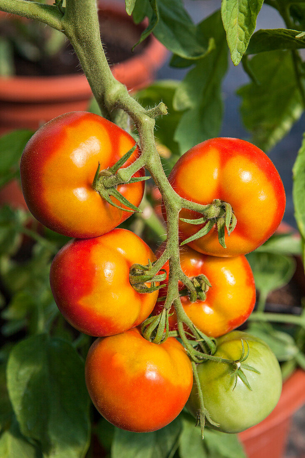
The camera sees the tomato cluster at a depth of 33.9 cm.
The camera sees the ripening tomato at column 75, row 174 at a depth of 32.3 cm.
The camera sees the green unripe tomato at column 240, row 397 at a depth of 36.5 cm.
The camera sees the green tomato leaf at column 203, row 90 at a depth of 48.1 cm.
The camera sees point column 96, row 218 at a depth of 32.8 cm.
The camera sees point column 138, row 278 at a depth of 33.5 cm.
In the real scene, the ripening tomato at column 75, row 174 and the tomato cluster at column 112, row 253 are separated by 4.6 cm, point to point.
